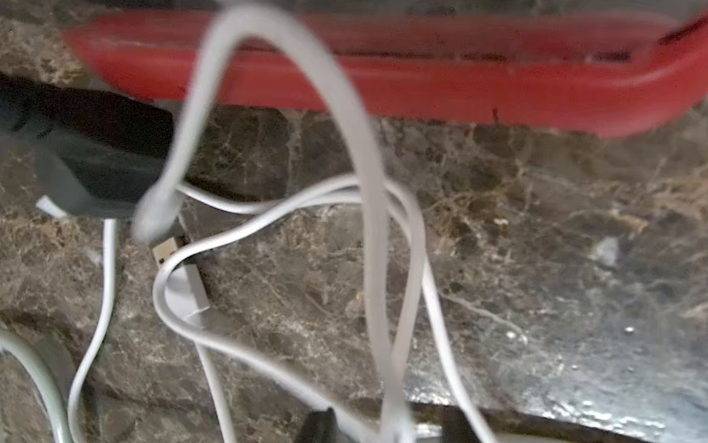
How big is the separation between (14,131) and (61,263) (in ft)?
0.40

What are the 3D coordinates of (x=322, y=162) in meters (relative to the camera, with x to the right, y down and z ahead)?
(-0.011, -0.020, 0.145)

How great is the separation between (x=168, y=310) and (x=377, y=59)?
0.15 metres

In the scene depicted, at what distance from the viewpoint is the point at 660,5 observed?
0.10 m

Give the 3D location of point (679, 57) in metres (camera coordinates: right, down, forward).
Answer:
(0.058, -0.027, 0.068)

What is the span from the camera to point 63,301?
0.707ft

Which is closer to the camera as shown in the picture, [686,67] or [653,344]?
[686,67]

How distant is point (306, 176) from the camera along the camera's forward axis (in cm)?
14.9

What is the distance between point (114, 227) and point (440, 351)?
0.484 feet

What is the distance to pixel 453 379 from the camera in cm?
14.3

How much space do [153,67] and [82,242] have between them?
12.4 centimetres

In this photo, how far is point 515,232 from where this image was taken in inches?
4.93

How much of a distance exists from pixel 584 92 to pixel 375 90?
4.3 cm

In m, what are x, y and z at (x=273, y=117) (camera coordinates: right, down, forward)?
(-0.028, -0.035, 0.148)

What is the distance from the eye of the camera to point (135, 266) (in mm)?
191

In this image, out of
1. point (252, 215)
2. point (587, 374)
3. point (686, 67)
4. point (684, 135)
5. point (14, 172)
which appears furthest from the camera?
point (14, 172)

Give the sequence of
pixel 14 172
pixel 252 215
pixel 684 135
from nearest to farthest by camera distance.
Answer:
pixel 684 135 → pixel 252 215 → pixel 14 172

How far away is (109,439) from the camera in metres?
0.23

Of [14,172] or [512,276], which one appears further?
[14,172]

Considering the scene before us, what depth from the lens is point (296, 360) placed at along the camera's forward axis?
16.9 cm

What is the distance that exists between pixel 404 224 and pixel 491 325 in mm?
42

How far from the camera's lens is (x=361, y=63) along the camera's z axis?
89mm

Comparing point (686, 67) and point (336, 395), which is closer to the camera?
point (686, 67)
